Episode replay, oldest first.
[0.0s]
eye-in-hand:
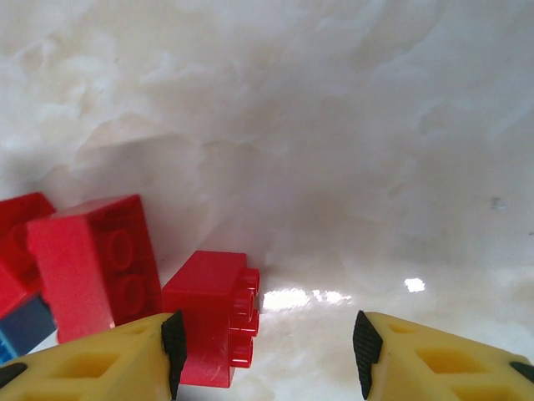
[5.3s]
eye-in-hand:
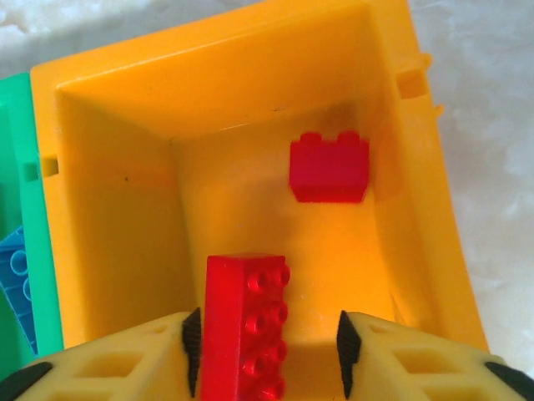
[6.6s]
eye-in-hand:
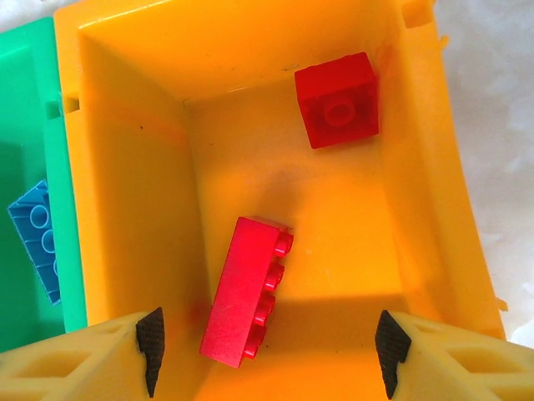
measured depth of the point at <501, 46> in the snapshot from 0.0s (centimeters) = 10
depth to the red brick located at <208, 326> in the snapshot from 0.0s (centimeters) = 10
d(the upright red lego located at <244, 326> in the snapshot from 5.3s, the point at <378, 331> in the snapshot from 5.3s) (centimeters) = 5
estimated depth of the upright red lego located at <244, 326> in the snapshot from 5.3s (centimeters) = 11
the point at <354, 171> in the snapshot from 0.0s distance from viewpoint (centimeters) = 11
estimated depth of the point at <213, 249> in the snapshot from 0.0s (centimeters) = 12
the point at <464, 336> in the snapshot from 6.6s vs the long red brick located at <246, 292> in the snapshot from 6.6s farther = long red brick located at <246, 292> in the snapshot from 6.6s
